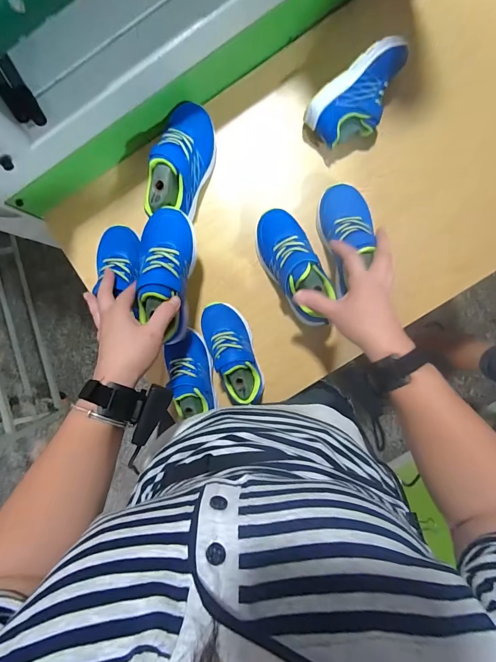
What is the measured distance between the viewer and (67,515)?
1.076 feet

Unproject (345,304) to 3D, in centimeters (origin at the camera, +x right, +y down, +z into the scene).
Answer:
(12.1, -3.2, 42.1)

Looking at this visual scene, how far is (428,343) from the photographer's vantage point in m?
1.16

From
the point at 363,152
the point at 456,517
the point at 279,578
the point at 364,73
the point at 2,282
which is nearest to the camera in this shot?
the point at 279,578

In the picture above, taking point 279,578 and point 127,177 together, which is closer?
point 279,578

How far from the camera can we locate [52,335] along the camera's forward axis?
1.27m

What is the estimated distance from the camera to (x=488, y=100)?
50.1 cm

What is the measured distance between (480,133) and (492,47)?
0.12m

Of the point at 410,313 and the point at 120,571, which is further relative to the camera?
the point at 410,313

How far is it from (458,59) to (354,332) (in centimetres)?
46.0

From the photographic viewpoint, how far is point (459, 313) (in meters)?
1.25

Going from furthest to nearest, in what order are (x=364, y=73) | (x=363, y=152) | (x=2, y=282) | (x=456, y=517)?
1. (x=2, y=282)
2. (x=363, y=152)
3. (x=364, y=73)
4. (x=456, y=517)

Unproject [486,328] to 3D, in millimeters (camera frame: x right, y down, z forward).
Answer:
(871, -8, 1237)

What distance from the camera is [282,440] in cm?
37.4

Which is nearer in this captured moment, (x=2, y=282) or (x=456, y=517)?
(x=456, y=517)

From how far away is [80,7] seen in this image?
1.359 feet

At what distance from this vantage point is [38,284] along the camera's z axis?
1217mm

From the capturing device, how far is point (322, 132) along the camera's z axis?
1.634 ft

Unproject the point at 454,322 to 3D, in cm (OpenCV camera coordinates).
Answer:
(76.6, -3.0, 125.6)

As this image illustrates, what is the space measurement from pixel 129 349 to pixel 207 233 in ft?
0.83

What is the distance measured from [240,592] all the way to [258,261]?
44.7 cm

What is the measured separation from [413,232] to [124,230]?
45.9 centimetres

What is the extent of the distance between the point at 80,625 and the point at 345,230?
1.569ft
